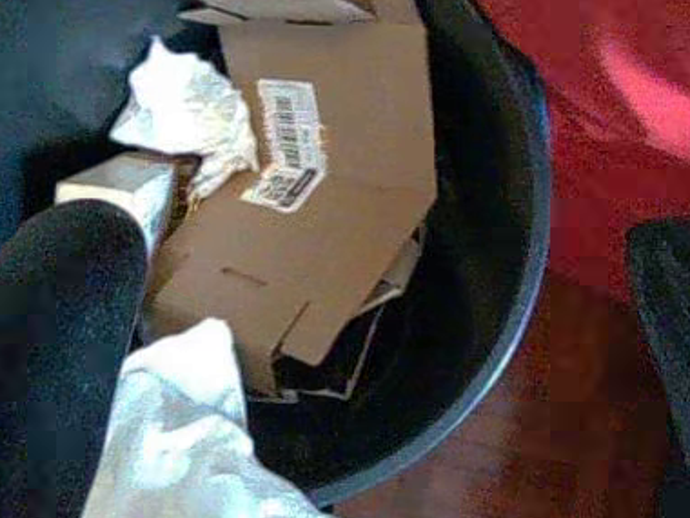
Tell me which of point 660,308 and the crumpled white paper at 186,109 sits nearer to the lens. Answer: point 660,308
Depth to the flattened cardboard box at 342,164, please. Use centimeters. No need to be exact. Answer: 45 centimeters
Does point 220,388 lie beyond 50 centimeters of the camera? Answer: no
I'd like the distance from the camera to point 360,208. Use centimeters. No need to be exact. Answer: 43 centimeters
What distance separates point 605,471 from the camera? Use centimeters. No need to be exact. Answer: 62 centimeters
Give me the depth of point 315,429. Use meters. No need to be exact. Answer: 0.40 meters
